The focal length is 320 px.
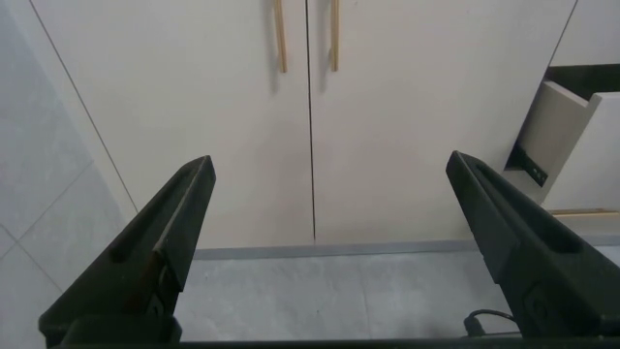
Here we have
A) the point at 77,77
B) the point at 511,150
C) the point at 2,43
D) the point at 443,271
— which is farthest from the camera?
the point at 443,271

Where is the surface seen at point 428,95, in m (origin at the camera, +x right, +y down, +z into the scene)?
(0.213, -0.150, 0.559)

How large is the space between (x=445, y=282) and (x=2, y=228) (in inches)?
36.06

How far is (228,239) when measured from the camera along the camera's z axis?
79.1cm

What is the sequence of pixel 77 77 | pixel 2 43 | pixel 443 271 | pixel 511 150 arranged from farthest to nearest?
pixel 443 271
pixel 511 150
pixel 77 77
pixel 2 43

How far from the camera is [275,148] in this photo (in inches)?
24.66

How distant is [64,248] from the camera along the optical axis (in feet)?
1.847

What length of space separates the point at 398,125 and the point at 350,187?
173 mm

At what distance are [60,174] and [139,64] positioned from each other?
247 millimetres

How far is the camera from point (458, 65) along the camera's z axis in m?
0.525

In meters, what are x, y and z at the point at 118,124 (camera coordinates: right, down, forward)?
(-0.357, -0.103, 0.586)

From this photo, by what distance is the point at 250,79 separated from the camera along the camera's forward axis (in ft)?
1.763

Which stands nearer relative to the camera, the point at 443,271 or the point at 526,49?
the point at 526,49

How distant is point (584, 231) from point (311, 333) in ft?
2.469

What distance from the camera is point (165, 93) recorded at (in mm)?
550

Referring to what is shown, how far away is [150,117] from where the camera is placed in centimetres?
57.9

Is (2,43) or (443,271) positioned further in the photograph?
(443,271)

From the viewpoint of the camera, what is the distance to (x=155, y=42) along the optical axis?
0.496 metres

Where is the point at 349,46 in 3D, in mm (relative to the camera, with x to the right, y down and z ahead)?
(64, -214, 504)

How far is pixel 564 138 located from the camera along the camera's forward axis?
0.521m

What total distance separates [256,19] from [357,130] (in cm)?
26.1

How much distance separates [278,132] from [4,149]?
419mm

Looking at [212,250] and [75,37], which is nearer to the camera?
[75,37]
